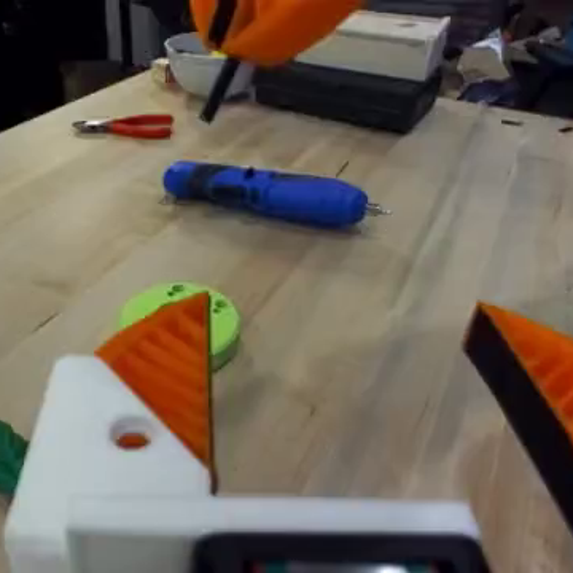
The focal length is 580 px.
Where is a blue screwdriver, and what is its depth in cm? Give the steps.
Position in the image: (309, 199)
Edges: (164, 175), (390, 213)
Size in pixels = sqrt((390 - 164)^2 + (213 - 175)^2) = 229 px
Physical size ≈ 23.7 cm
Distance = focal length * physical size / size in pixels = 580 * 23.7 / 229 = 60.0 cm
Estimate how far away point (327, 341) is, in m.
0.437
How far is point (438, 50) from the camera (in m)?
0.806
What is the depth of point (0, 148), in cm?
71.8
